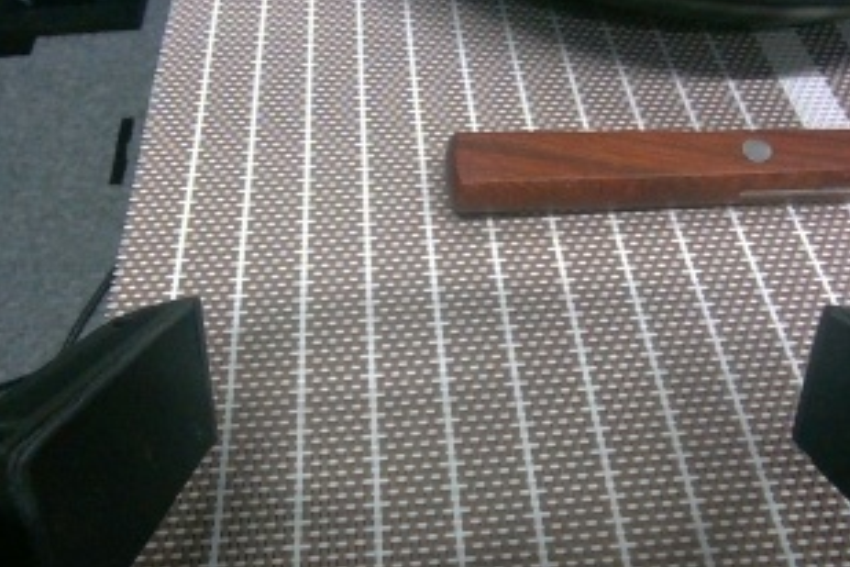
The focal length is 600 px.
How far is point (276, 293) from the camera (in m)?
0.119
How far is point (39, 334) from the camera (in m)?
0.819
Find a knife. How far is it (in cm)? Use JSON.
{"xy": [746, 169], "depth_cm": 11.7}
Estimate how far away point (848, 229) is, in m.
0.124
